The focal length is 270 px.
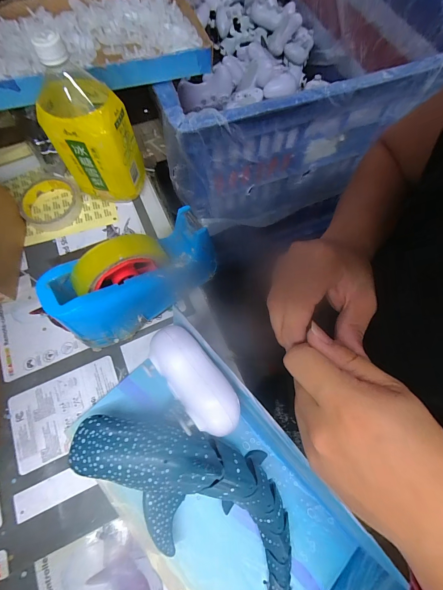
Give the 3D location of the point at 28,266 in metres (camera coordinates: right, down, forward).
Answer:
(-0.286, -0.042, 0.404)

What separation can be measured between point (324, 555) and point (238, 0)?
1.34 m

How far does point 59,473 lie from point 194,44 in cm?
60.6

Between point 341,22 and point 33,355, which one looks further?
point 341,22

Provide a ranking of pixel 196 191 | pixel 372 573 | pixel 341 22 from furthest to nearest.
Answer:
pixel 341 22
pixel 196 191
pixel 372 573

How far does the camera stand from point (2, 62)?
0.38 meters

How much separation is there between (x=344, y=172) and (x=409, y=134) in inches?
13.53

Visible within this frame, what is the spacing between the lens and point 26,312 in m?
0.38

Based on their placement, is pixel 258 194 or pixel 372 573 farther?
pixel 258 194

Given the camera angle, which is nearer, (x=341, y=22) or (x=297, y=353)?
(x=297, y=353)

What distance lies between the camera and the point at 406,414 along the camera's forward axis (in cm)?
14.3

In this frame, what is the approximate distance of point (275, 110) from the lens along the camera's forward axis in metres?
0.40

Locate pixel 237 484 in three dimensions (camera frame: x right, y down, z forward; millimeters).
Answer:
(14, 165, 237)

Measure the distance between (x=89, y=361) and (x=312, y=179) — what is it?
0.57 metres

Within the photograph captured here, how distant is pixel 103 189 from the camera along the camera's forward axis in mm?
412

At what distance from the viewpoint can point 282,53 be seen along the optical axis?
0.81m

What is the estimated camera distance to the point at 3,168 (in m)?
0.47

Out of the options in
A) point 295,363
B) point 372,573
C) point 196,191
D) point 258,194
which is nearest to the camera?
point 295,363

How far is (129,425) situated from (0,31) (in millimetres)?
579

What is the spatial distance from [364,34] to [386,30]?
5.1 centimetres

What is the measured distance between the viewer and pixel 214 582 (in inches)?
9.65

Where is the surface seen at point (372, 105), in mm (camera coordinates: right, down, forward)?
(259, -326, 469)

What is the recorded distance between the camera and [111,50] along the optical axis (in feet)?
1.37
